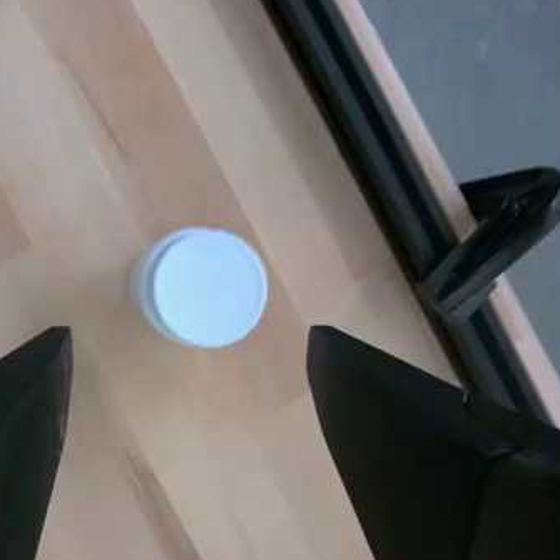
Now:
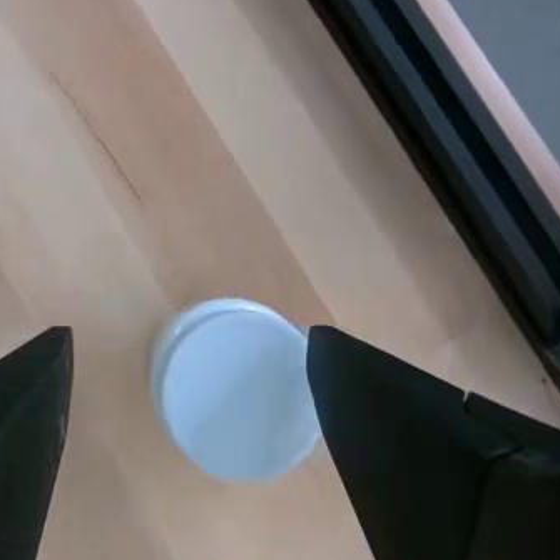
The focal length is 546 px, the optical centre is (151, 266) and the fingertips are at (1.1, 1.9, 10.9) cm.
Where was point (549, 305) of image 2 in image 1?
[423, 254]
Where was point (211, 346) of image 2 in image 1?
[191, 256]
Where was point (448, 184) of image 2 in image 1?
[360, 164]
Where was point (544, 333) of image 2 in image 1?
[418, 275]
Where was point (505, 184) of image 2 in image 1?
[400, 166]
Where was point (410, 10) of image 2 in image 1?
[341, 29]
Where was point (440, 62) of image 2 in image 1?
[360, 71]
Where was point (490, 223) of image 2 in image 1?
[388, 193]
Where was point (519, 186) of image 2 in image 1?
[409, 167]
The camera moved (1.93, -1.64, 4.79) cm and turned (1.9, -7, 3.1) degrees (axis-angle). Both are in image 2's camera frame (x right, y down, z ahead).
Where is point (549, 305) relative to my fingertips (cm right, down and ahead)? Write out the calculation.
Match in image 1: (423, 254)
Lens distortion: small
Corrected for the turn = (423, 254) rotated by (-1.9, 7, -3.1) degrees = (511, 254)
Shift in y = 254 - 305 = -51 px
Pixels from centre = 254 - 266 = -12 px
Depth = (focal length · move down - pixels from centre · move ahead) / shift = (546 · (-1.64) - (-12) · 4.79) / (-51) = (-895.44 - (-57.48)) / (-51) = -837.96 / (-51) = 16.4 cm
Right of the camera = (x - centre x) · depth / focal length = (549 - 151) · 16.4 / 546 = 12.0 cm
Down from the camera = (y - centre y) · depth / focal length = (305 - 266) · 16.4 / 546 = 1.2 cm
Offset = (right, down, depth) - fingertips = (12.0, 1.2, 16.4) - (1.1, 1.9, 10.9) = (10.9, -0.7, 5.5) cm
Between the fingers? no
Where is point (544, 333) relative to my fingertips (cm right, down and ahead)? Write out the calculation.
Match in image 1: (418, 275)
Lens distortion: small
Corrected for the turn = (418, 275) rotated by (-1.9, 7, -3.1) degrees = (507, 277)
Shift in y = 277 - 333 = -56 px
Pixels from centre = 277 - 266 = 11 px
Depth = (focal length · move down - pixels from centre · move ahead) / shift = (546 · (-1.64) - 11 · 4.79) / (-56) = (-895.44 - 52.69) / (-56) = -948.13 / (-56) = 16.9 cm
Right of the camera = (x - centre x) · depth / focal length = (544 - 151) · 16.9 / 546 = 12.2 cm
Down from the camera = (y - centre y) · depth / focal length = (333 - 266) · 16.9 / 546 = 2.1 cm
Offset = (right, down, depth) - fingertips = (12.2, 2.1, 16.9) - (1.1, 1.9, 10.9) = (11.1, 0.2, 6.0) cm
Between the fingers? no
